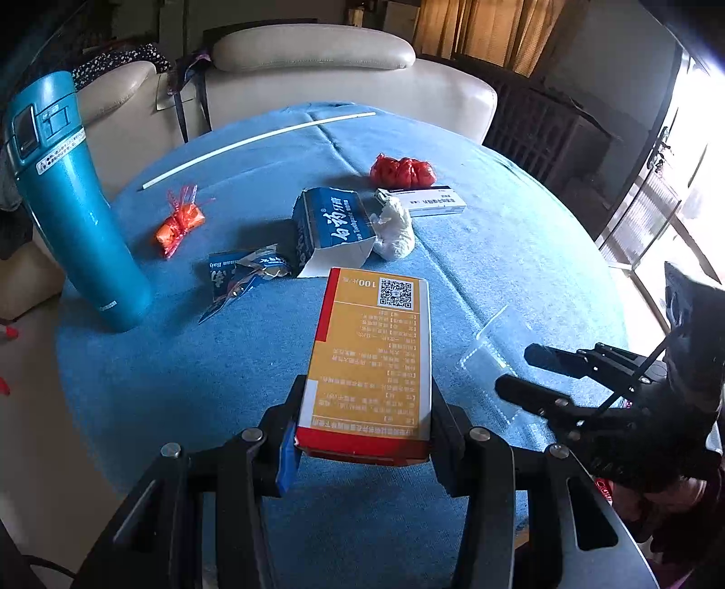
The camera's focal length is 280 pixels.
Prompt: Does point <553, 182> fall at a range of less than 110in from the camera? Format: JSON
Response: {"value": true}

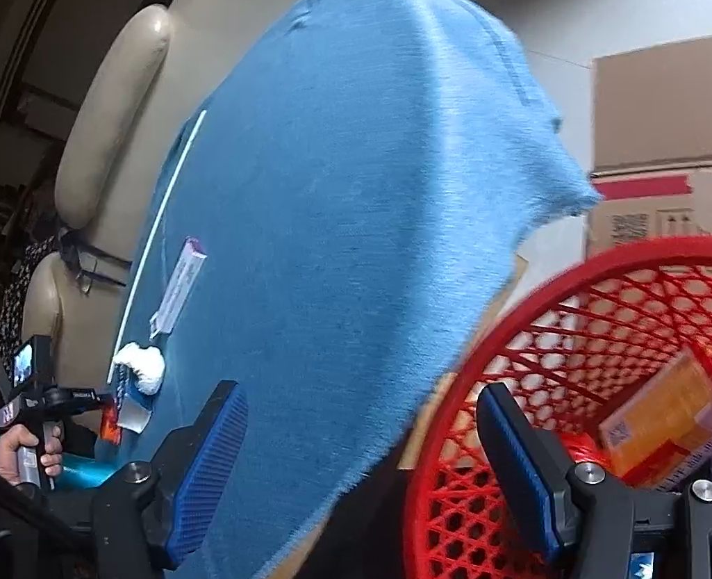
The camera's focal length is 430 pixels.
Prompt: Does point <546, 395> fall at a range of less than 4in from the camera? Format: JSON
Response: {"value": false}

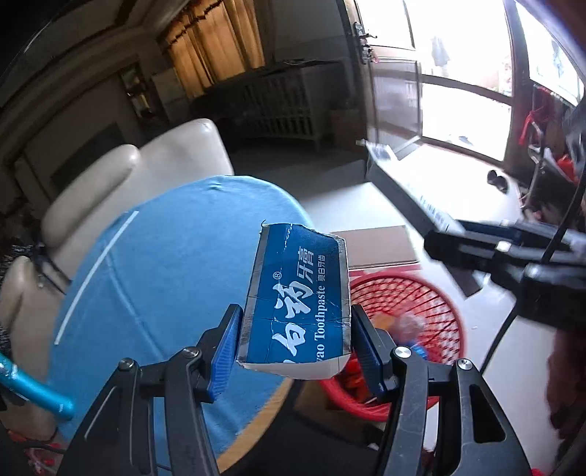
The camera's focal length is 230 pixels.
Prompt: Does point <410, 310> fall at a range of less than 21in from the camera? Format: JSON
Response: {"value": true}

